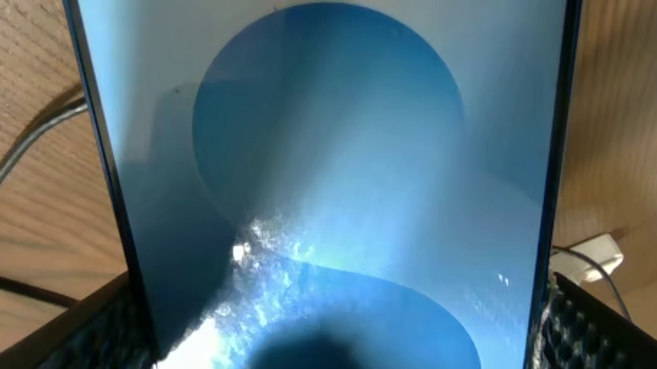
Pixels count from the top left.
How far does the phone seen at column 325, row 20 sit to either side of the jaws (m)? 0.002 m left
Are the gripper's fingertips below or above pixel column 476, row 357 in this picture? above
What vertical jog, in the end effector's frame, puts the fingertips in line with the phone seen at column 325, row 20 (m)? 0.058 m up
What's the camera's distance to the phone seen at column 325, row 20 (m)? 0.063 m
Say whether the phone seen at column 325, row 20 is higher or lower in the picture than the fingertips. higher
